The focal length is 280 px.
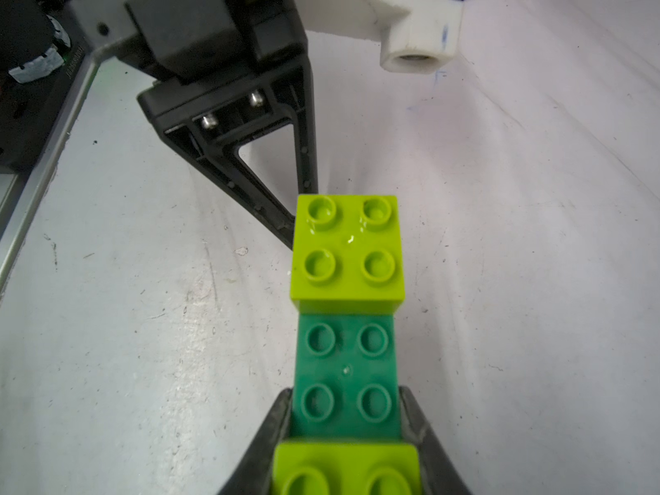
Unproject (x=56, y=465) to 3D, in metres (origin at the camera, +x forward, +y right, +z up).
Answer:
(0.140, -0.130, -0.097)

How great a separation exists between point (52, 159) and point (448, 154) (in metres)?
0.288

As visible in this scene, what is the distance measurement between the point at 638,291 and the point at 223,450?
27.6cm

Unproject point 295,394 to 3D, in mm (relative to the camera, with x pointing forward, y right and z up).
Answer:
(75, -9, -37)

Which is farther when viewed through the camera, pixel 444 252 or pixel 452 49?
pixel 444 252

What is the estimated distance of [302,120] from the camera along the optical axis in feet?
0.391

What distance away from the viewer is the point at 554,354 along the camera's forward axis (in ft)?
0.532

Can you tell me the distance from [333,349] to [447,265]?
131mm

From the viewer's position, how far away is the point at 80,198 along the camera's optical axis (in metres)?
0.193

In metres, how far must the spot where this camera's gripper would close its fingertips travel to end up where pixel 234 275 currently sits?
0.109

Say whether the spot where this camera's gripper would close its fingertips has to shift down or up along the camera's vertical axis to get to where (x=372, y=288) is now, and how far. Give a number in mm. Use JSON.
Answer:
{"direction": "up", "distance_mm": 40}

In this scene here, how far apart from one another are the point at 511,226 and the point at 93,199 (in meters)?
0.288

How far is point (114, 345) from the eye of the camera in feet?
0.526

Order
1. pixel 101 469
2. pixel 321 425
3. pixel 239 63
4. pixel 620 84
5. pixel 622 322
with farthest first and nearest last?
pixel 620 84 → pixel 622 322 → pixel 101 469 → pixel 239 63 → pixel 321 425

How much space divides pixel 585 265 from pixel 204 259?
258 mm

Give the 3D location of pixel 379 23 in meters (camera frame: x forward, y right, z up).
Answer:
(0.124, 0.023, 0.095)

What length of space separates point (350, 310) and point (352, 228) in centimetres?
2.2

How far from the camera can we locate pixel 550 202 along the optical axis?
0.662 feet

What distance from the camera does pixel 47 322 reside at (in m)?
0.164

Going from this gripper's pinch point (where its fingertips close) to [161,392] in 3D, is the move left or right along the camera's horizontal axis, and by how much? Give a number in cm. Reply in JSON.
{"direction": "left", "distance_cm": 9.5}

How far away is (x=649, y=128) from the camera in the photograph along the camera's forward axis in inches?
9.14

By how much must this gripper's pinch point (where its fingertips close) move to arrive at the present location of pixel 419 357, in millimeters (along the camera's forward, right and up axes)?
(66, 47, -10)

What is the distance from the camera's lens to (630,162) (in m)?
0.218

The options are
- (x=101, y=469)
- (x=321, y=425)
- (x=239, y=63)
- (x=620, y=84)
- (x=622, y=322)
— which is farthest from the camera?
(x=620, y=84)

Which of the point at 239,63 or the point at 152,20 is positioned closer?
the point at 152,20

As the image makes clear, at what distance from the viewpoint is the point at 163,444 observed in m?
0.144

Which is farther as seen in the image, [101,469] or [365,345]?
[101,469]
